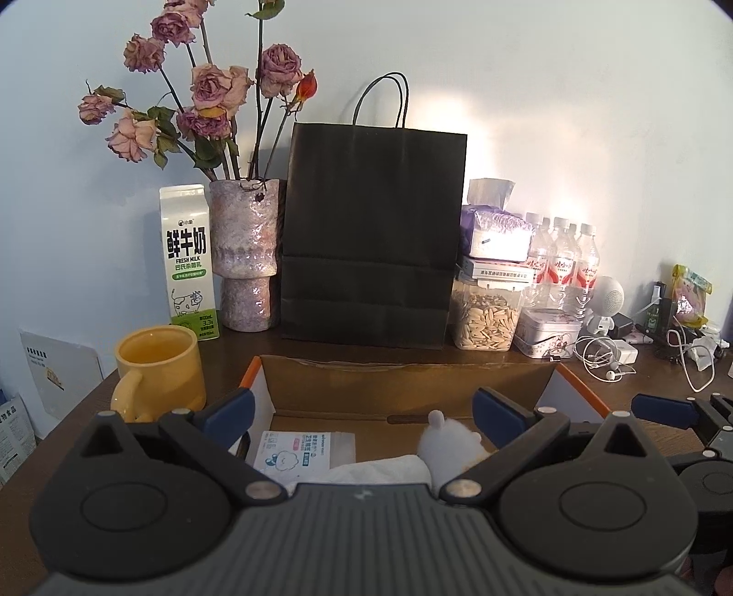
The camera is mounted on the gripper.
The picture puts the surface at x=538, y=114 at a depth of 49.9cm.
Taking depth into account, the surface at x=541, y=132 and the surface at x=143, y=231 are 80.2cm apart.
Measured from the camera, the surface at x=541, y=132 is 51.1cm away.
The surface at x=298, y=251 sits 48.6cm from the camera.
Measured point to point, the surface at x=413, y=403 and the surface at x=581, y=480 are 29.6cm apart.
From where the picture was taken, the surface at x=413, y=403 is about 34.2cm away.
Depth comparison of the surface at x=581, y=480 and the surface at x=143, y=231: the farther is the surface at x=143, y=231.
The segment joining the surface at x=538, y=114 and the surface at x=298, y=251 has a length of 50.0cm.
